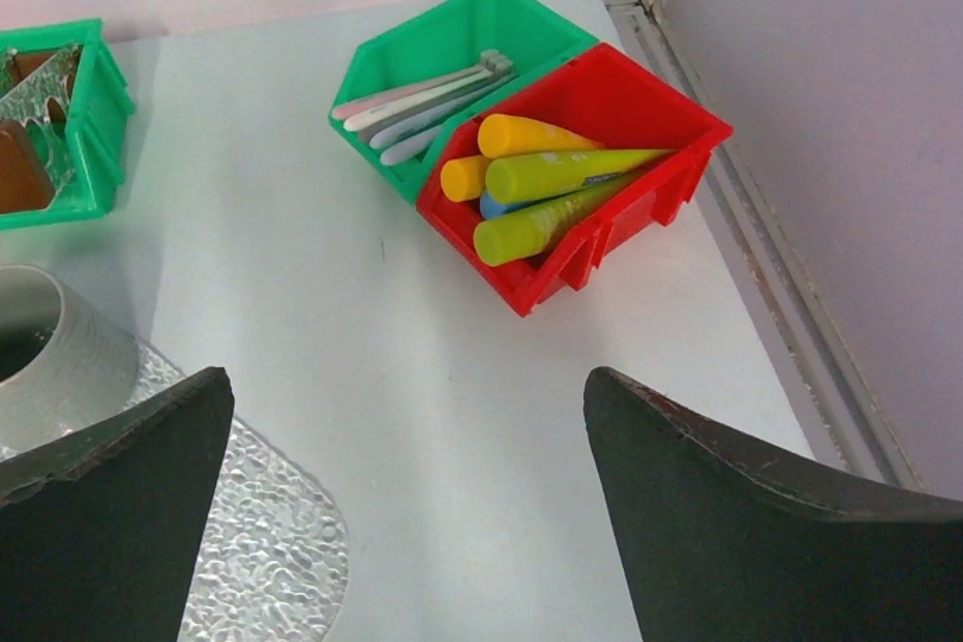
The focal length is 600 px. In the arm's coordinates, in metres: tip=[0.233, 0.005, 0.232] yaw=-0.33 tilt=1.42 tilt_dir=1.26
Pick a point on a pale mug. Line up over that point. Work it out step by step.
Pale mug: pixel (9, 321)
Spot straight below the gripper: (453, 542)
Offset right in the image ≈ -0.286 m
Offset up in the image ≈ 0.131 m
Image right, in the arm's axes = (cos(yaw), sin(yaw)) = (cos(-0.33), sin(-0.33)) = (0.946, -0.324)
Image up, in the arm's axes = (-sin(yaw), cos(yaw)) = (0.324, 0.946)
Move = offset right · image right + offset up · image up = -0.286 · (0.946, -0.324) + 0.131 · (0.324, 0.946) = (-0.228, 0.217) m
Goal = tip + move = (0.233, 0.005) + (-0.228, 0.217) = (0.005, 0.222) m
Distance to move = √((-0.228)² + 0.217²) = 0.315 m
Already lined up (within 0.02 m)? 0.315 ≥ 0.02, so no
